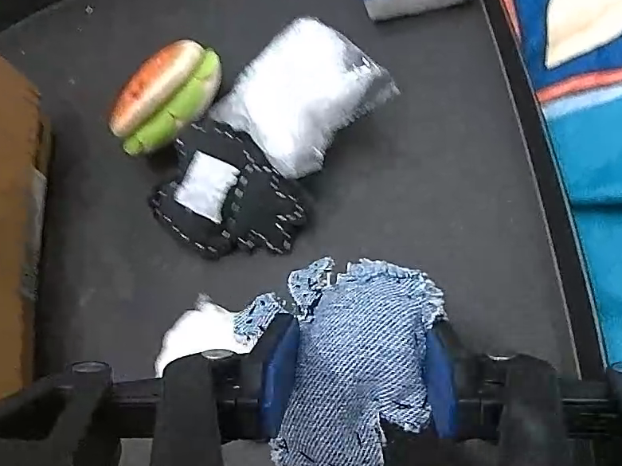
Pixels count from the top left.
Which image half, right or left, should the arm drop a lid in so it is on the other side from the burger plush? Answer: right
If only the right half of the picture were kept, would the part of the black tray located at (444, 182) be cropped out? Answer: no
If this photo were mirrored left to right, would the part of the black tray located at (444, 182) end up on the left half? Answer: yes
In photo terms, if a rope tied to the burger plush is pulled rightwards, does the burger plush move away from the centre or toward the centre? Answer: toward the centre
